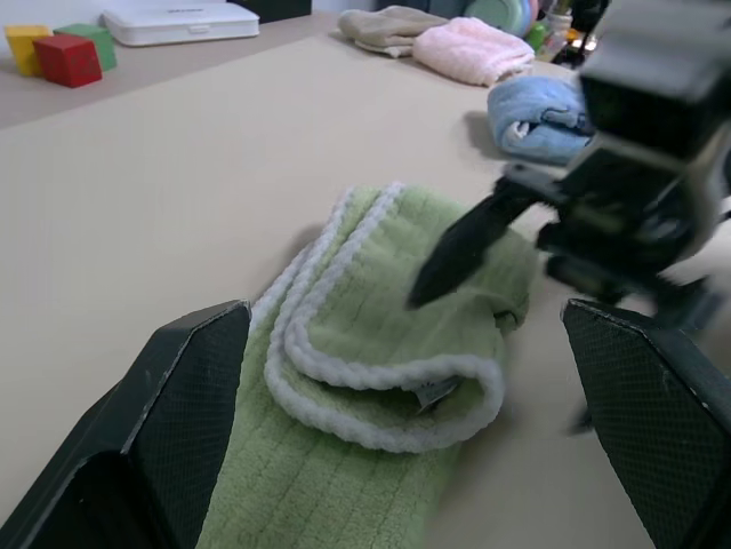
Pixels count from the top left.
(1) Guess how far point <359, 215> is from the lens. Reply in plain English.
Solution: The distance from the camera to point <359, 215> is 0.271m.
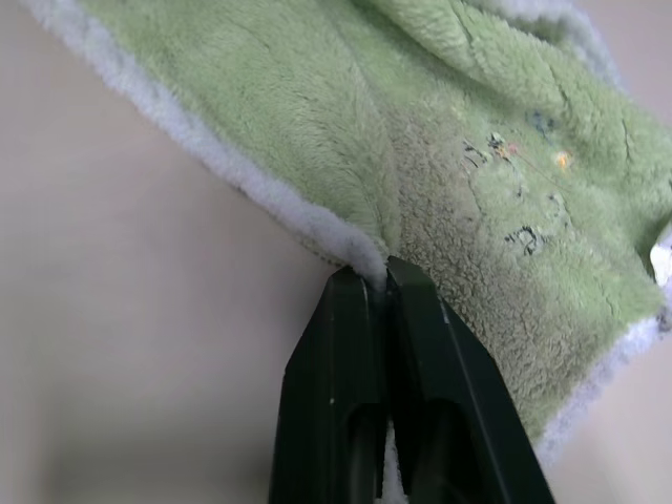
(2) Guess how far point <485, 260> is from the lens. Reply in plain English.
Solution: The distance from the camera to point <485, 260> is 0.100m.
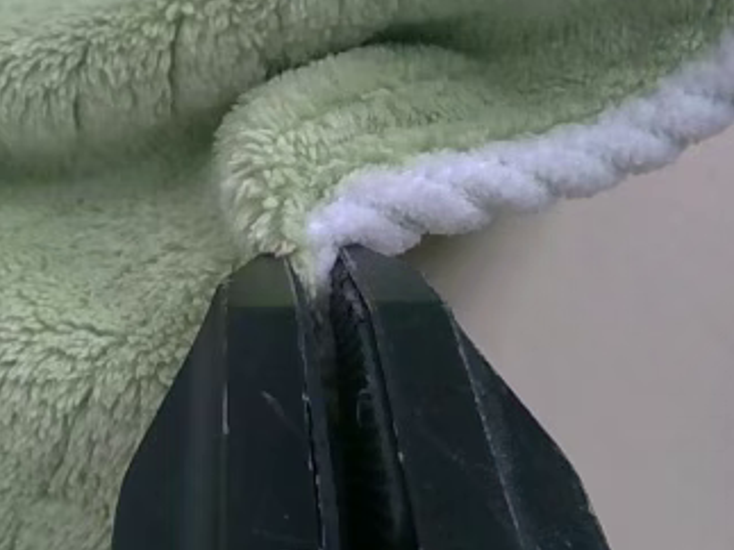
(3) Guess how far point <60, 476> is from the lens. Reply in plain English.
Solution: The distance from the camera to point <60, 476> is 0.093m.
